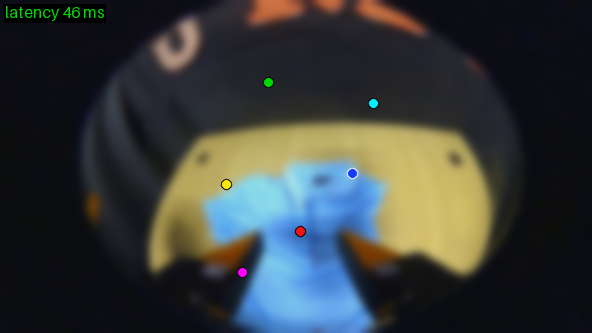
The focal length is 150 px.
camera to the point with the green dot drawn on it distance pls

31.0 cm.

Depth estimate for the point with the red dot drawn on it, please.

24.8 cm.

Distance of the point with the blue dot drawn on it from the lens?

30.6 cm.

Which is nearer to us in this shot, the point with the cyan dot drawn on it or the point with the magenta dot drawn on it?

The point with the magenta dot drawn on it.

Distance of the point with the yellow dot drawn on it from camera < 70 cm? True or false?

True.

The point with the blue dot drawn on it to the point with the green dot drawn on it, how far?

32.5 cm.

